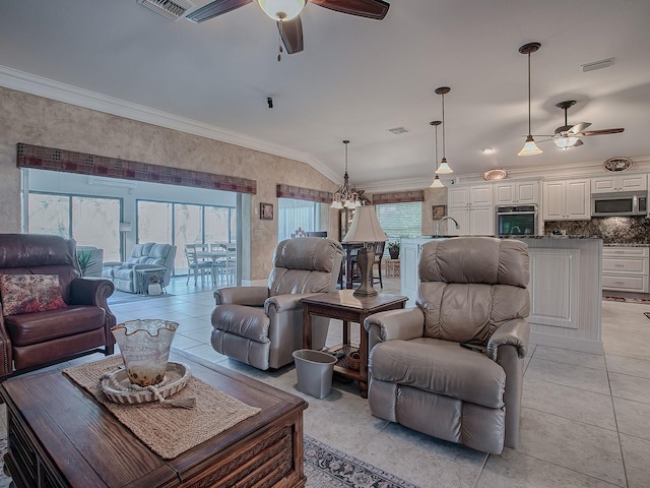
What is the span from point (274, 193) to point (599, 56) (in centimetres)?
494

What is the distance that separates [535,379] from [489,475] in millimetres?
1320

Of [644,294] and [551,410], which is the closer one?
[551,410]

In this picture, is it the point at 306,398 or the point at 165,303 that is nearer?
the point at 306,398

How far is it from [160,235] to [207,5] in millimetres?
8469

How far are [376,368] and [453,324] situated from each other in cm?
65

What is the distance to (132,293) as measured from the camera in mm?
6672

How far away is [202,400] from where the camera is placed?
1.28 meters

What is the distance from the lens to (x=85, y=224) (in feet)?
28.1

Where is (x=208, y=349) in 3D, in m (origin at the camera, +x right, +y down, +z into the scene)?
(-1.09, 0.99, 3.26)

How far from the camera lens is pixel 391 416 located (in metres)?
1.88

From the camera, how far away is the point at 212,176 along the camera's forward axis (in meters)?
5.54

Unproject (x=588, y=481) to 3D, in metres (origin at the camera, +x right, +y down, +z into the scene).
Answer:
(1.15, 1.03, 1.51)

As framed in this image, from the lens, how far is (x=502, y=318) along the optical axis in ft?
6.86

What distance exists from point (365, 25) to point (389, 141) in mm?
3496

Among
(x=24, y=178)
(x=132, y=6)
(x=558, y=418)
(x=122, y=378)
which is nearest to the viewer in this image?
(x=122, y=378)

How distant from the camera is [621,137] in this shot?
5.52m

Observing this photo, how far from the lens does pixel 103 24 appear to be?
2920 mm

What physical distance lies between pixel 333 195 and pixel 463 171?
290 cm

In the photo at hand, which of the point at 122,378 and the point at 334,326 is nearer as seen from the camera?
the point at 122,378

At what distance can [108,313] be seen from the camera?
304 centimetres

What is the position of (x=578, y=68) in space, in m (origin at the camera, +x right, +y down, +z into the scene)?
(2.61, -1.81, 3.58)

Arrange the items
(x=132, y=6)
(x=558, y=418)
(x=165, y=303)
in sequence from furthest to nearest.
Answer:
(x=165, y=303), (x=132, y=6), (x=558, y=418)
